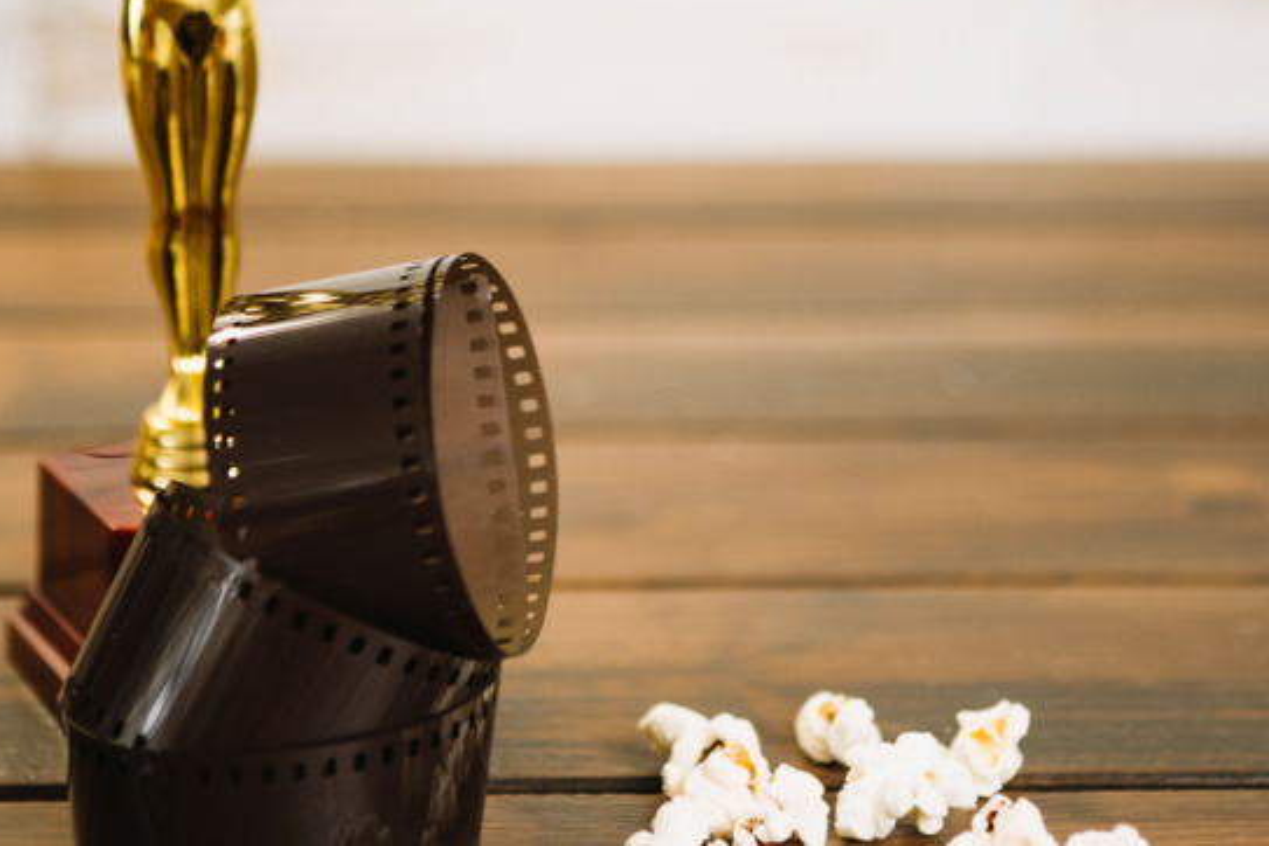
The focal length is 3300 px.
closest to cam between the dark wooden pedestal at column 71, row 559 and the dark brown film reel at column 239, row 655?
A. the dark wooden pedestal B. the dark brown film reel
B. the dark brown film reel

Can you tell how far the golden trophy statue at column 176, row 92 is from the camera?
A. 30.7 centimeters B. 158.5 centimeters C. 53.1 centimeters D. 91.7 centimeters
C. 53.1 centimeters

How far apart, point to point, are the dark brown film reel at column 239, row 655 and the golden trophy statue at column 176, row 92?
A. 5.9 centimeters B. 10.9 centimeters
B. 10.9 centimeters

